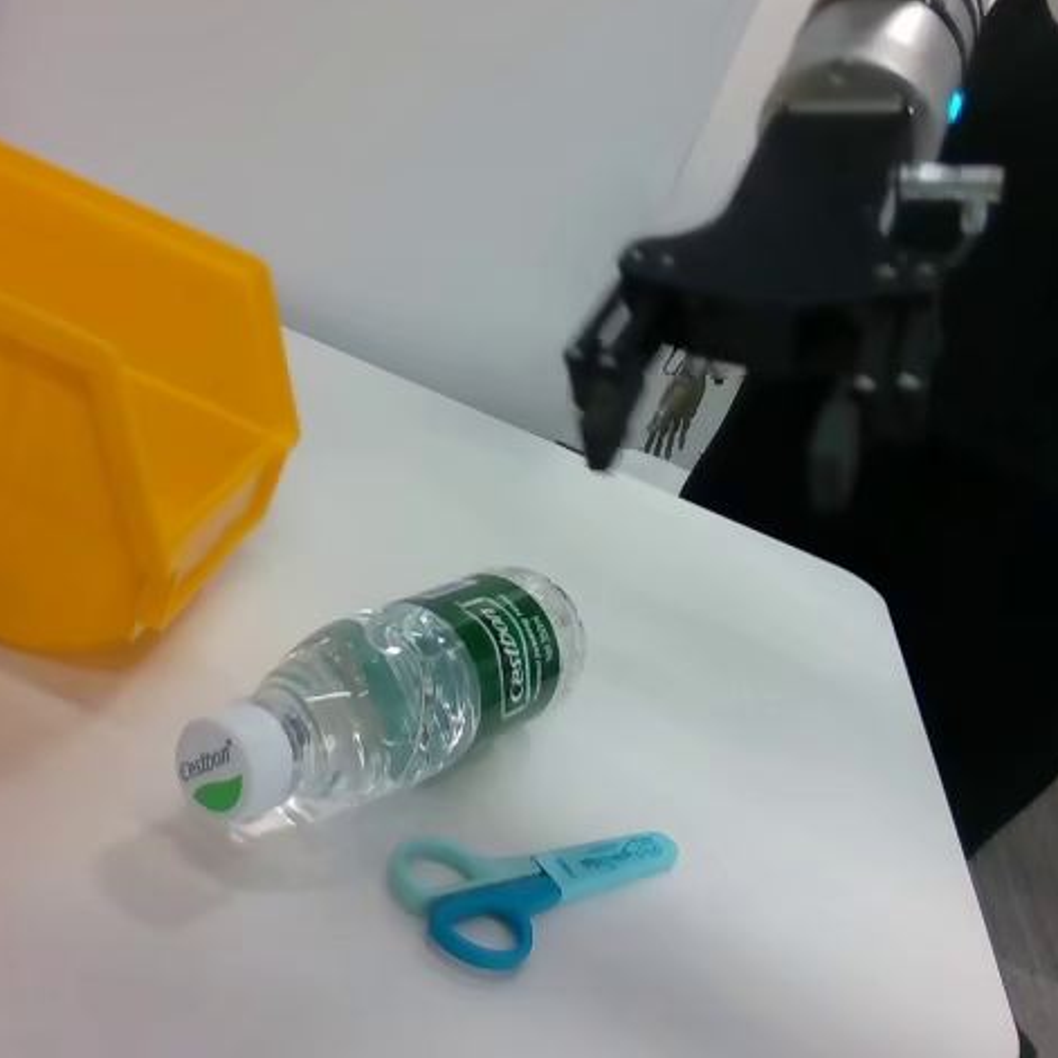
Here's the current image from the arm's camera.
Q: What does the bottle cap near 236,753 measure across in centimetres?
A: About 3.2 centimetres
